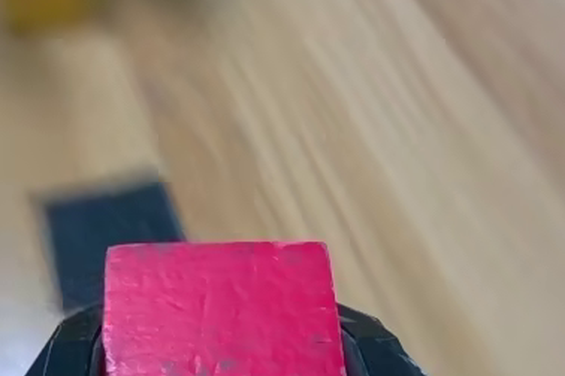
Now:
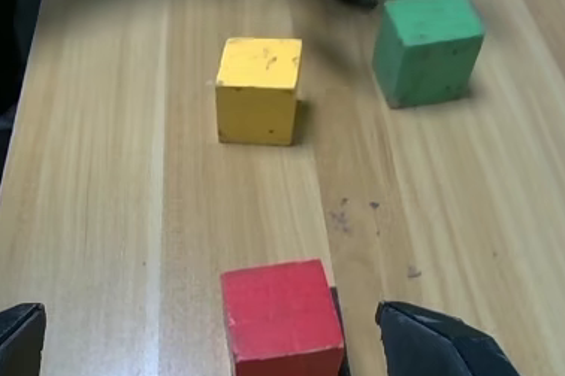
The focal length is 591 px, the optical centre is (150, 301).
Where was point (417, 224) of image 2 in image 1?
[246, 92]
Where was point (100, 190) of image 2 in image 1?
out of view
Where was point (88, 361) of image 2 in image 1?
out of view
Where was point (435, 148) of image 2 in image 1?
[250, 13]
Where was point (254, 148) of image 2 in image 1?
[50, 39]
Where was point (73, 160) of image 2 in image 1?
out of view
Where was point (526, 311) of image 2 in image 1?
[376, 162]
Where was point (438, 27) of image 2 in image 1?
out of view
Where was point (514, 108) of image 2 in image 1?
out of view
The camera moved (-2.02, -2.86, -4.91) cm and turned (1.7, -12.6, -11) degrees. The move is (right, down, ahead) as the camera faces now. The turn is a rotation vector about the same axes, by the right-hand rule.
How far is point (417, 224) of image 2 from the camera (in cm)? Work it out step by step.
In image 1: (246, 92)
Lens distortion: small
With the camera's turn undone = (246, 92) rotated by (-1.7, 12.6, 11) degrees = (424, 134)
Parallax in y = 134 - 224 = -90 px
Pixels from centre = 134 - 301 = -167 px
Depth = (focal length * move down - pixels from centre * move ahead) / parallax = (591 * (-2.86) - (-167) * (-4.91)) / (-90) = (-1690.26 - 819.97) / (-90) = -2510.23 / (-90) = 27.9 cm
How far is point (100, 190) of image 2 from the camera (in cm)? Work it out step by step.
In image 1: out of view, so can't triangulate
Estimated depth ~ 31.4 cm
